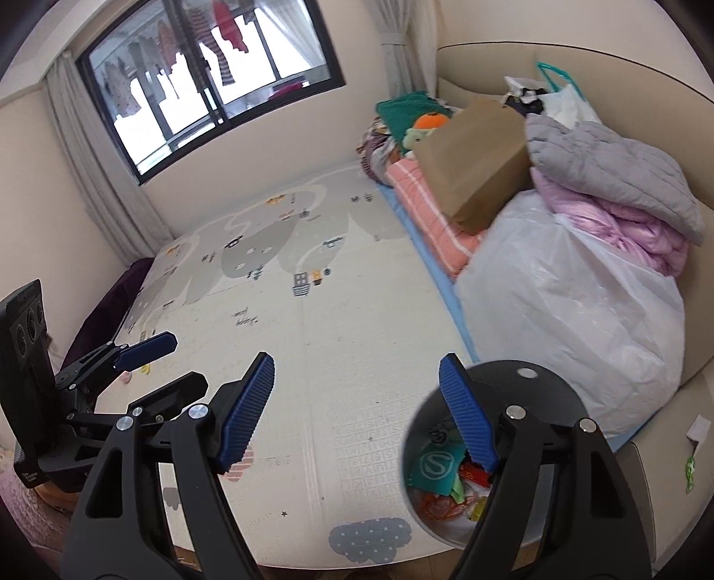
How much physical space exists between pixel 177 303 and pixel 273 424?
798 millimetres

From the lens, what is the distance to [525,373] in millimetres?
275

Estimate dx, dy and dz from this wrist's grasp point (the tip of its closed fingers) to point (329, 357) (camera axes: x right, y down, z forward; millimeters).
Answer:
(-67, 139, 543)

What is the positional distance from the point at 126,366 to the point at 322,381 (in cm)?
51.6

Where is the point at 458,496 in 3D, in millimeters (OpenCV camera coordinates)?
(173, 354, 340)

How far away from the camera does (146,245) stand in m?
1.532

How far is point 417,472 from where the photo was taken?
1.272ft

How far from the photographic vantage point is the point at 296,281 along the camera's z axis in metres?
0.897

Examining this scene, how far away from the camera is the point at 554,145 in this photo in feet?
1.011

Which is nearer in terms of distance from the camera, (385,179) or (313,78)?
(385,179)

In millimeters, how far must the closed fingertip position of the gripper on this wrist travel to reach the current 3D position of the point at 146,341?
172

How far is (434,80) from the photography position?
1.200 metres

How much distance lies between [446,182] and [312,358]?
547mm

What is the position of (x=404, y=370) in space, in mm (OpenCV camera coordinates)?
(109, 187, 597)

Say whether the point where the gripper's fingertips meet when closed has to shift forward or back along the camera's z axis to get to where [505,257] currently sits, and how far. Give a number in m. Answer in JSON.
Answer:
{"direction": "forward", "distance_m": 0.280}

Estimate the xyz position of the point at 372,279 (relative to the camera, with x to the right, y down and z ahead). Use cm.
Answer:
(5.0, -2.5, 81.9)

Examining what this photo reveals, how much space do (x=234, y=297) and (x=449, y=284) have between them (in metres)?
0.731

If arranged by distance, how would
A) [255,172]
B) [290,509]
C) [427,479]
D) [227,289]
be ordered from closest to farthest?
1. [427,479]
2. [290,509]
3. [227,289]
4. [255,172]

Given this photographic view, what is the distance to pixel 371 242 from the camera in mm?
943

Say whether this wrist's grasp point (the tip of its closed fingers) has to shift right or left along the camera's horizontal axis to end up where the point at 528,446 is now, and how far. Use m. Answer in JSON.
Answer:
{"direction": "right", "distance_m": 0.051}

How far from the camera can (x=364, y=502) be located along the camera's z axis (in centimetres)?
41.2

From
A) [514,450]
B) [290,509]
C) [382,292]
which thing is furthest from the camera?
[382,292]

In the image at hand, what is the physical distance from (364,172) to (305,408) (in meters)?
1.225

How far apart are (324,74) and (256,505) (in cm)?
201.7

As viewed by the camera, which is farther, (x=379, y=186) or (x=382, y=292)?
(x=379, y=186)

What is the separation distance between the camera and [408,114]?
41.13 inches

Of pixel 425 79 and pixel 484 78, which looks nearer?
pixel 484 78
